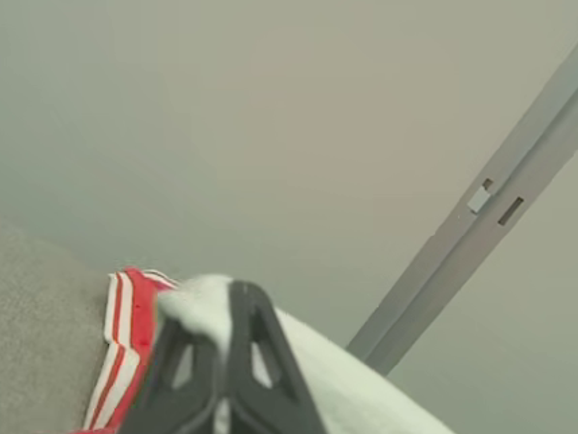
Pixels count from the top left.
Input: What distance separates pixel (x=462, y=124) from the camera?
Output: 69.0 cm.
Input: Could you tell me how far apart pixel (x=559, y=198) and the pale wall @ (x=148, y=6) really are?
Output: 46.5 cm.
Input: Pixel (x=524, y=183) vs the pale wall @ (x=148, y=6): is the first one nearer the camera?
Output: No.
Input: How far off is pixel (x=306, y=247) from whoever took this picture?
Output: 71.6 cm.
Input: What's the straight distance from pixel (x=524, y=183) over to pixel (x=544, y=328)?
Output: 17.9 cm.
